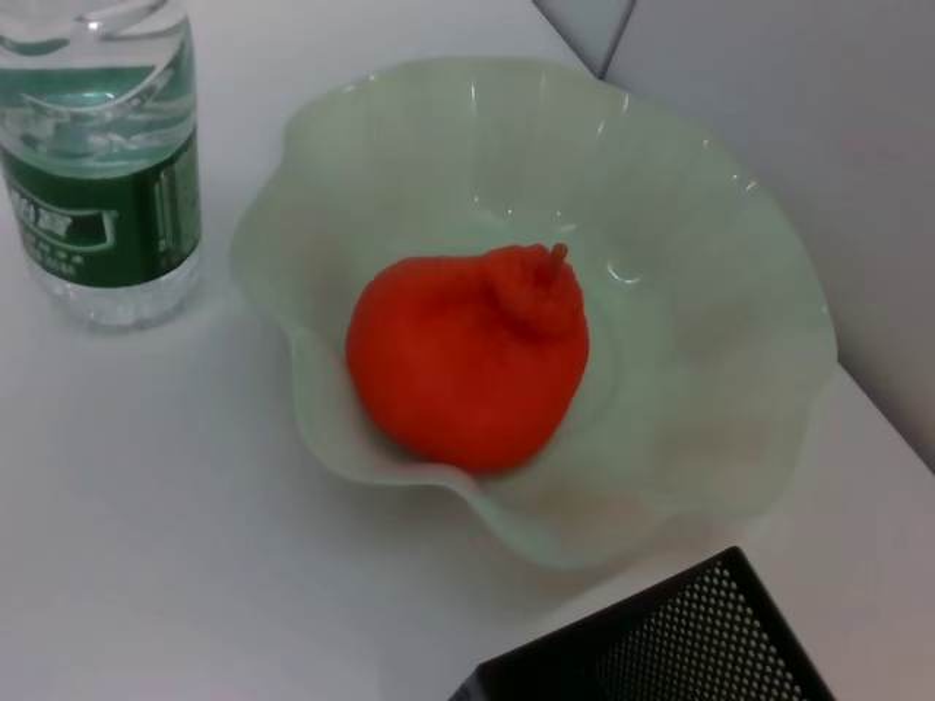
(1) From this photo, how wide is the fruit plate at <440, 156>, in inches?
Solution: 8.4 in
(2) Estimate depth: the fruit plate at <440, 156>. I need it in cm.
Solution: 37.5 cm
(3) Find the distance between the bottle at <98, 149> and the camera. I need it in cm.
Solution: 25.5 cm
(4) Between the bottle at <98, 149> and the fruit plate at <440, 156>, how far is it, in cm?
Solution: 15.3 cm
